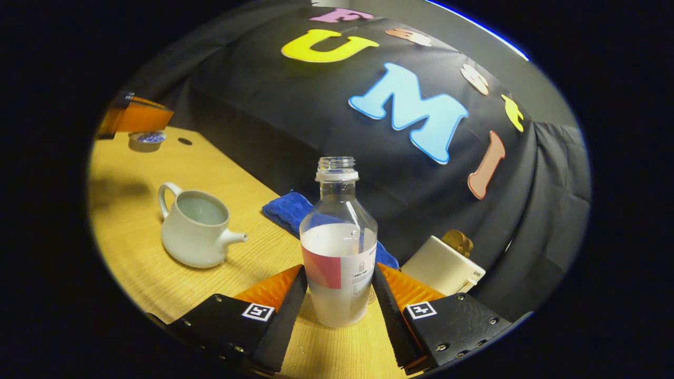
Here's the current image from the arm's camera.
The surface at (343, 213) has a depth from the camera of 10.2 cm.
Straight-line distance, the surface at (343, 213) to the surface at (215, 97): 68.5 cm.
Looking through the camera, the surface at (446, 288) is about 24.4 cm away.
